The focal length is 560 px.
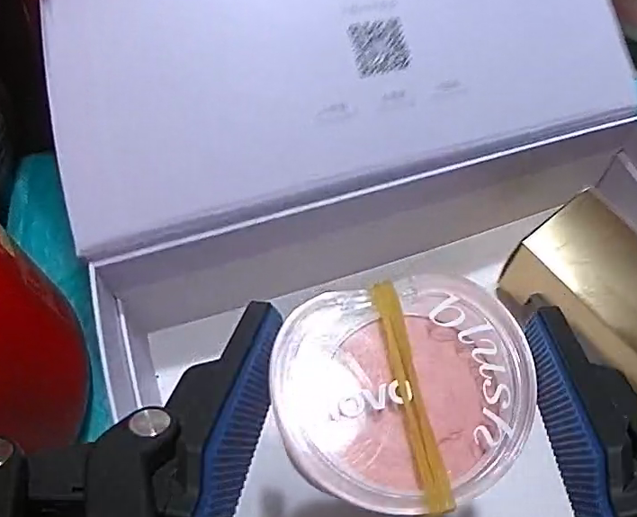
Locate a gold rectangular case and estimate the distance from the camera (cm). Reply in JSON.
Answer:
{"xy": [626, 329], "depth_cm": 16.9}

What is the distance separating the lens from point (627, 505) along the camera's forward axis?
0.211ft

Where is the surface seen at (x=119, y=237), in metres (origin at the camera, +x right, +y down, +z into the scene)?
(-0.061, -0.005, 0.162)

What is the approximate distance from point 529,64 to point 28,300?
7.60 inches

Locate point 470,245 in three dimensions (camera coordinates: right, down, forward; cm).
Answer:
(6.4, -0.5, 22.7)

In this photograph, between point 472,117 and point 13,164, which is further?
point 13,164

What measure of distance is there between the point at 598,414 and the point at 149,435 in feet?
0.232

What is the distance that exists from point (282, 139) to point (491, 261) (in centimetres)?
10.7

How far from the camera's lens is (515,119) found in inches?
7.23

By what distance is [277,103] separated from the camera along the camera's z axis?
169 mm

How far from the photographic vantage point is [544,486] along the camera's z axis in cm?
17.9

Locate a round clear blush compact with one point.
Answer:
(401, 396)

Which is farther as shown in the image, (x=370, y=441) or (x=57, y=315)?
(x=57, y=315)

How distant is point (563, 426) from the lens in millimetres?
88

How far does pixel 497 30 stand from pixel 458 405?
14.2cm

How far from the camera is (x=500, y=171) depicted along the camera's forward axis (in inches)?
7.59

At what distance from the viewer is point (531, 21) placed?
185mm

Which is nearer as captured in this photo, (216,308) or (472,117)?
(472,117)

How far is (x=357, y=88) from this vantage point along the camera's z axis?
6.83 inches
